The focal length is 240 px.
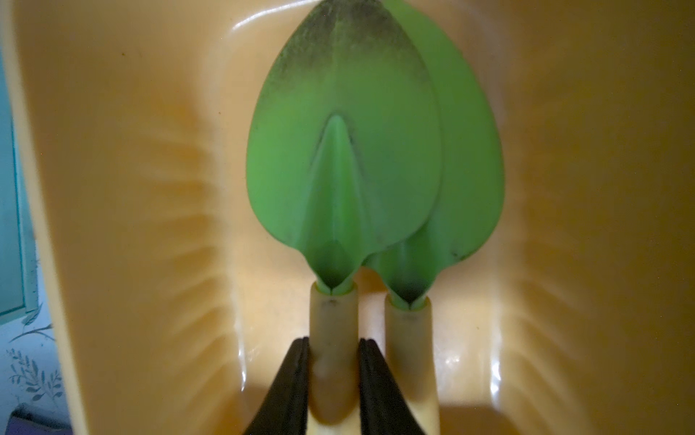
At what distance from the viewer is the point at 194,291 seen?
0.119 metres

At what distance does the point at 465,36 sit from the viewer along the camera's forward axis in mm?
99

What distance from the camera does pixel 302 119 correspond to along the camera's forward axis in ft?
0.266

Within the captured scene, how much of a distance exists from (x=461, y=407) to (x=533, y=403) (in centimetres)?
3.1

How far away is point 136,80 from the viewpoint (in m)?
0.095

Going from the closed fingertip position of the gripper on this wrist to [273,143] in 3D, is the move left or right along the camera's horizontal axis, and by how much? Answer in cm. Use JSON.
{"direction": "left", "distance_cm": 2.2}

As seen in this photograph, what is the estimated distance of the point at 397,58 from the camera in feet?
0.251

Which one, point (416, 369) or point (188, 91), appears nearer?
point (416, 369)

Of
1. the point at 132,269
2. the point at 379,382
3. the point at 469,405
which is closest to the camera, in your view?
the point at 379,382

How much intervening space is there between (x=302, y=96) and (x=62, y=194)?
8.1 centimetres

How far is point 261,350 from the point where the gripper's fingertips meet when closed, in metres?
0.065

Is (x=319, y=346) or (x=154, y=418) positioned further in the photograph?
(x=154, y=418)

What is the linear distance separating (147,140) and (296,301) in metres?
0.095

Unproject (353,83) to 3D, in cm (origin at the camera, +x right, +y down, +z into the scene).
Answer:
(0.5, -3.8, 7.7)

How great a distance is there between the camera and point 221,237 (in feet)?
0.430

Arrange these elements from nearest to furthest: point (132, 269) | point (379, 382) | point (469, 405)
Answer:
point (379, 382) < point (132, 269) < point (469, 405)

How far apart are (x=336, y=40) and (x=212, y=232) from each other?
10.1 cm

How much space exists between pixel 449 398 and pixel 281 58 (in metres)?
0.158

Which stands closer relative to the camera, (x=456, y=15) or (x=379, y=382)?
(x=379, y=382)

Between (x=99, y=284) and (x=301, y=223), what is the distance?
0.074 m

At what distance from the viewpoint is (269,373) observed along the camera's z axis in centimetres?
13.8

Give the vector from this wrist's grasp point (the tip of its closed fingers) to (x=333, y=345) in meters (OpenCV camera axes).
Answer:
(-0.002, -0.011, -0.017)

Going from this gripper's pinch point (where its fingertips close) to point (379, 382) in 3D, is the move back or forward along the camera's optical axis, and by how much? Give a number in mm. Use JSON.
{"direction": "back", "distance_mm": 25}

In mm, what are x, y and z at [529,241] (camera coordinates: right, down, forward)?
(79, 11, 99)

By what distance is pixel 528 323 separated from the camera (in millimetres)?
102

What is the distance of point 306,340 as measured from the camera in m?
0.089

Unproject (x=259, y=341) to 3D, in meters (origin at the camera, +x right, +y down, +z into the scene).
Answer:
(-0.044, 0.068, 0.138)
